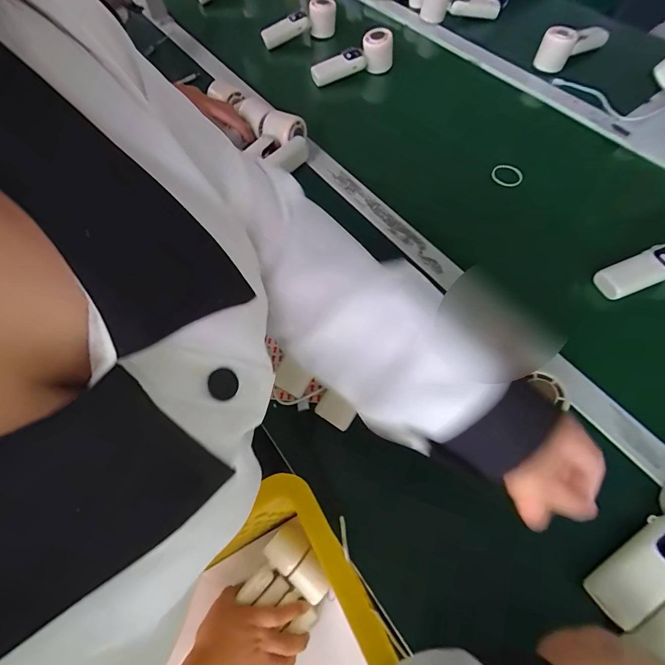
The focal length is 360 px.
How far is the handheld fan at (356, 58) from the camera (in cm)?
71.9
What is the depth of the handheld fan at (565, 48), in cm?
71.5
